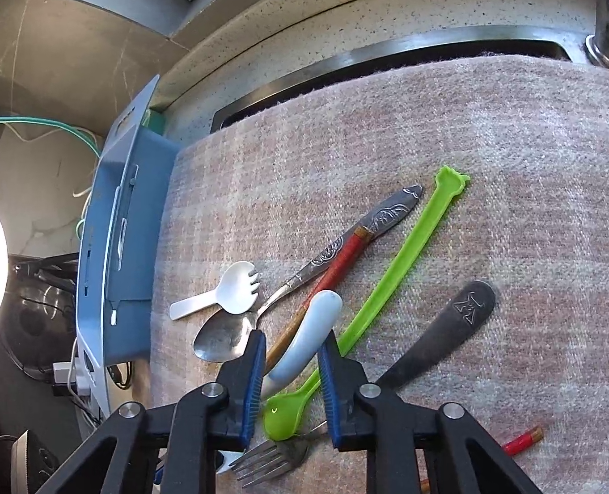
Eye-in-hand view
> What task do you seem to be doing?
Picking up utensils, perhaps to sort them
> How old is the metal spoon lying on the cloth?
Can't tell from the photo
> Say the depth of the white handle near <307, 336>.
The depth is 102 mm.
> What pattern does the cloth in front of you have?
A plaid, checkered pattern
